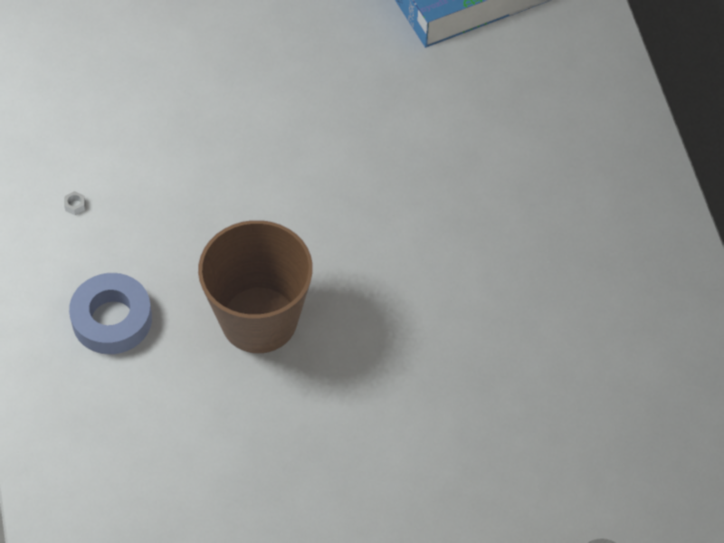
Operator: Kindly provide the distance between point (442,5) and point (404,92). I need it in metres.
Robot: 0.08 m.
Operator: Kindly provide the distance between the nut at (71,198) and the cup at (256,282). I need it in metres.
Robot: 0.17 m.
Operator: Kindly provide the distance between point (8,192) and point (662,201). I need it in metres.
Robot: 0.54 m.
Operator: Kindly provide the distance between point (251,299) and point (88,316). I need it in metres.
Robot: 0.13 m.
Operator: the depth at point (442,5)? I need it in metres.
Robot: 1.50 m.
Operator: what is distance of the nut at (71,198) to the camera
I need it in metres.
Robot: 1.43 m.
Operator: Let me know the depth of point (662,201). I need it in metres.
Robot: 1.45 m.
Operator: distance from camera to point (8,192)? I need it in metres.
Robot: 1.44 m.
